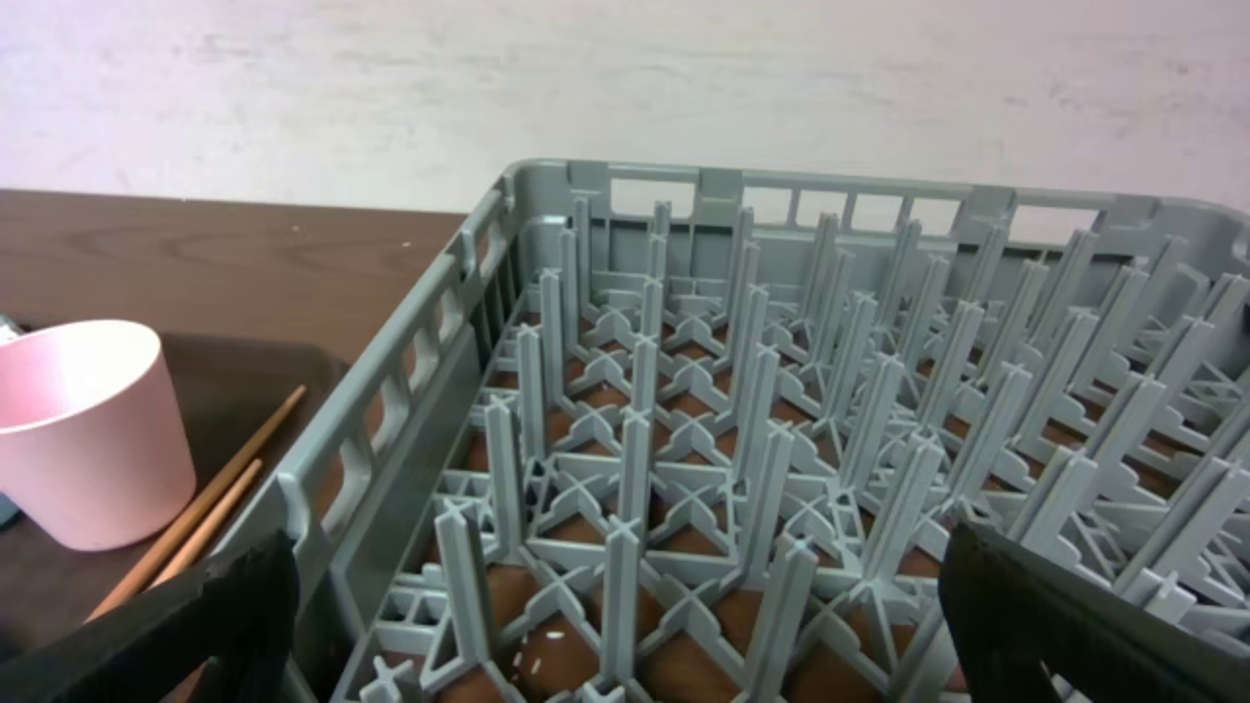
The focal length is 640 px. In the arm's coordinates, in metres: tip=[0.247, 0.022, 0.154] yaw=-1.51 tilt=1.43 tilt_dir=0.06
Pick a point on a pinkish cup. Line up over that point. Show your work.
Pinkish cup: pixel (98, 475)
Spot straight below the gripper: below the image
Error right in the image ≈ -0.214 m
Error up in the image ≈ 0.126 m
Image right, in the arm's axes = (cos(yaw), sin(yaw)) = (cos(-1.51), sin(-1.51)) = (0.061, -0.998)
Image up, in the arm's axes = (-sin(yaw), cos(yaw)) = (0.998, 0.061)
Move = error right * image right + error up * image up = -0.214 * (0.061, -0.998) + 0.126 * (0.998, 0.061) = (0.113, 0.221) m
New position = tip + move = (0.247, 0.022) + (0.113, 0.221) = (0.360, 0.243) m
Distance to move = sqrt(0.113^2 + 0.221^2) = 0.248 m
Already lined up (within 0.02 m)? 0.248 >= 0.02, so no
